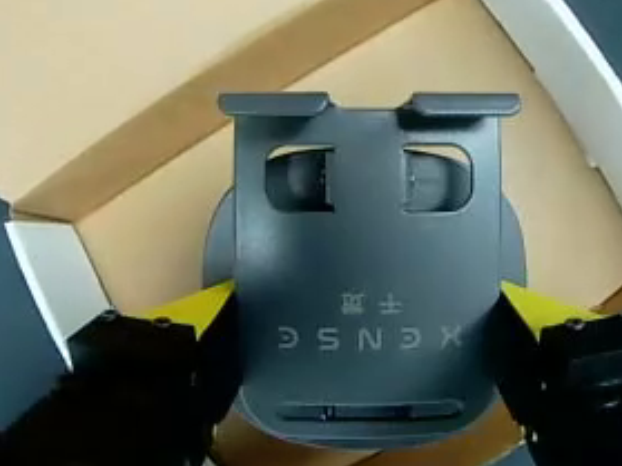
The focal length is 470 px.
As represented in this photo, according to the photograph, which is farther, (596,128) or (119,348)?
(596,128)

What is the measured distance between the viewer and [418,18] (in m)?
0.158

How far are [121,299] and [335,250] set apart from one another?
11.7 cm

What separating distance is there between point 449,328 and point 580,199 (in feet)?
0.322

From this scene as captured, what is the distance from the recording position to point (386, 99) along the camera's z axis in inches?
6.31

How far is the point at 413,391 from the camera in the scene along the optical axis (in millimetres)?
97

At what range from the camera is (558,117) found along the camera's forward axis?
0.154m

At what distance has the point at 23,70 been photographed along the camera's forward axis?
0.365 ft

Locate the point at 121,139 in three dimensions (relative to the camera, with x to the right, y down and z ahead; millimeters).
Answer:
(-59, -26, 136)

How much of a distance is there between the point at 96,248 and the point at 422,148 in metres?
0.138

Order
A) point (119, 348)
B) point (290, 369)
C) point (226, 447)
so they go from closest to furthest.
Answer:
point (119, 348) → point (290, 369) → point (226, 447)

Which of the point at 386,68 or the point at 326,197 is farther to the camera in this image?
the point at 386,68

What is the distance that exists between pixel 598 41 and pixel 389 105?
9.1 cm

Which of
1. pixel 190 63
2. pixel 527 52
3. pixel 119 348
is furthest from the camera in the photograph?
pixel 527 52

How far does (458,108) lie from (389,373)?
56 mm

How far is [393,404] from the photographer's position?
98mm

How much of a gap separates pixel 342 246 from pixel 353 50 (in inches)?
3.79

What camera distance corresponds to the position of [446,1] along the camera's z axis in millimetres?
156

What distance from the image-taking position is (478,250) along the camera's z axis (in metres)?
0.092

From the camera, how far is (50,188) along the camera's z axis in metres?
0.140

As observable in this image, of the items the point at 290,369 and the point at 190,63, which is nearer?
the point at 290,369

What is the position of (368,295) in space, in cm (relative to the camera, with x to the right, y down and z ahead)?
(1.1, 1.3, 9.4)

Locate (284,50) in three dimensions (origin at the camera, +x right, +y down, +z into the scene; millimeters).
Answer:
(-9, -56, 139)
